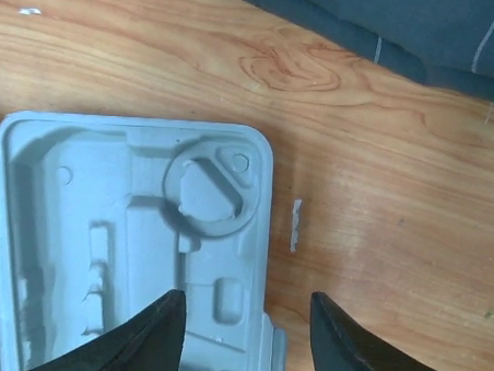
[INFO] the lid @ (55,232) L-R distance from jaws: 3.8 inches to the left
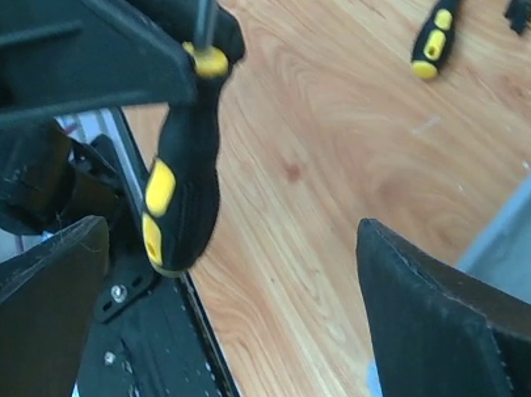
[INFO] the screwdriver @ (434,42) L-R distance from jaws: 5.2 inches to the right
